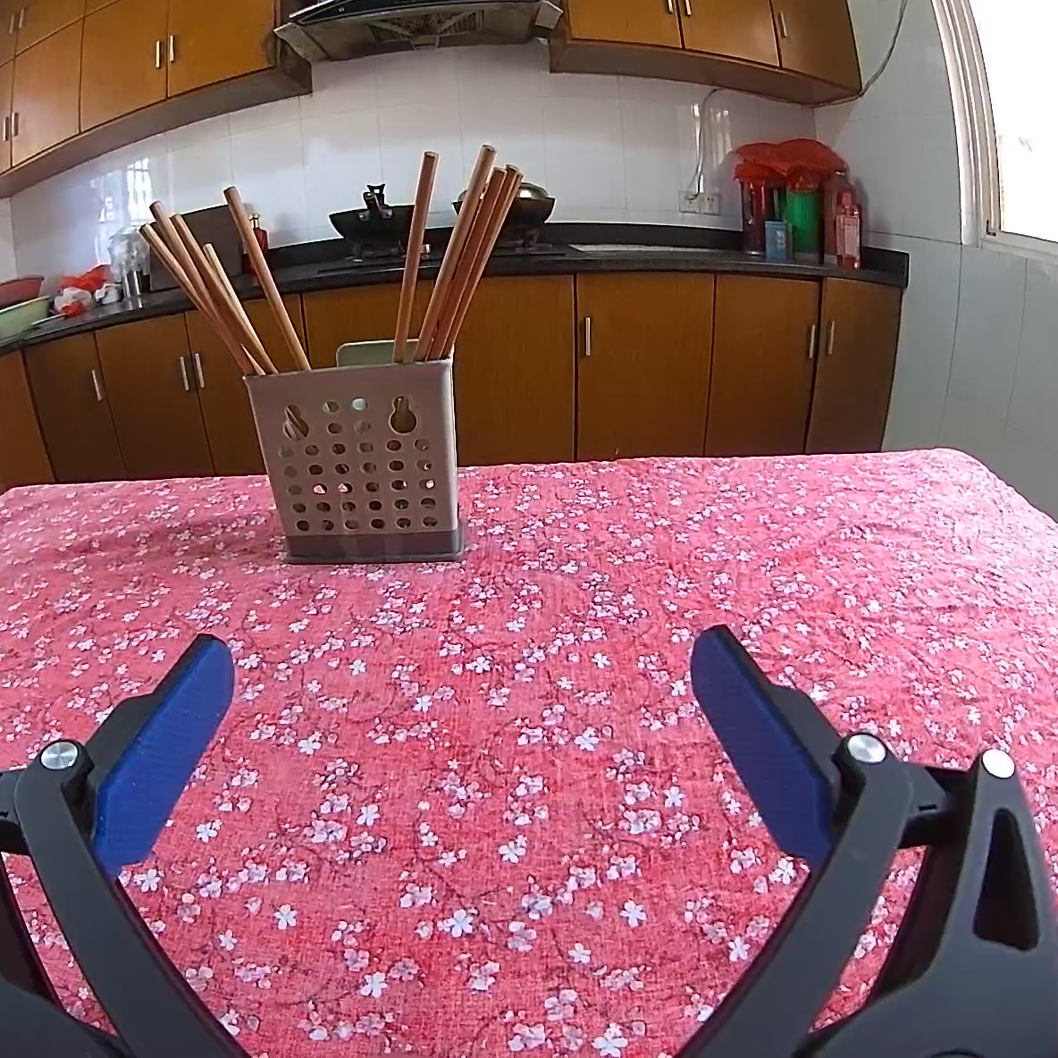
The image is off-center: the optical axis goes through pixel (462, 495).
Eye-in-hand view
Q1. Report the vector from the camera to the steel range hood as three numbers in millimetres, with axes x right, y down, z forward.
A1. -20, -1388, 1171

